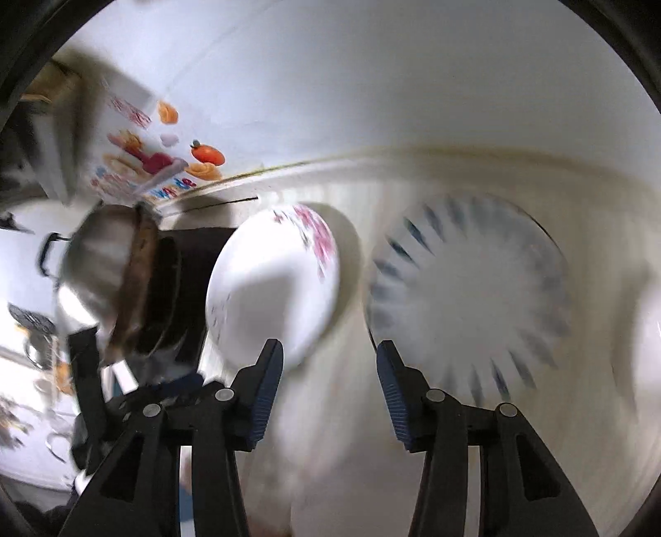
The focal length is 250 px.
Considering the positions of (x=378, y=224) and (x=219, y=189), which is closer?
(x=378, y=224)

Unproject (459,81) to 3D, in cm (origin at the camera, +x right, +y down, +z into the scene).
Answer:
(9.0, -13.9, 11.9)

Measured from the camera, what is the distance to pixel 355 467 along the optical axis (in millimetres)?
177

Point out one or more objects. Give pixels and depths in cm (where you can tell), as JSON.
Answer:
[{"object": "blue-dashed plate", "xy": [466, 305], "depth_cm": 18.7}, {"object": "flowered plate", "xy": [272, 289], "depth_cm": 28.9}, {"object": "steel pot", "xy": [95, 264]}, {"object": "white wall", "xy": [413, 103], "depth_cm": 15.5}]

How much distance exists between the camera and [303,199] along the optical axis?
31.3 cm

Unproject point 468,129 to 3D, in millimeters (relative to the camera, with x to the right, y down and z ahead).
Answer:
(114, -124, 160)

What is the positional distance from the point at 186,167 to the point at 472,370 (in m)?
0.452

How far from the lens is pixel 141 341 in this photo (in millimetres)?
279

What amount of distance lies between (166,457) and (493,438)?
0.095 meters

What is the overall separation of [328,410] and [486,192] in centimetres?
25.9

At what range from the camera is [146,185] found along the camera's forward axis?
40.0 centimetres

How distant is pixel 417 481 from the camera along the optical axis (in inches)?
5.90

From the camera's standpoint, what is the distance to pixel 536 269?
16.5 cm

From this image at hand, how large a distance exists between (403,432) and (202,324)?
338 mm

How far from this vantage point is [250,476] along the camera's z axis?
214mm

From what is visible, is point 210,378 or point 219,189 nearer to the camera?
point 210,378

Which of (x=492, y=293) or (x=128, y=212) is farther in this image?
(x=128, y=212)

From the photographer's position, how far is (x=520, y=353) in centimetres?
15.3
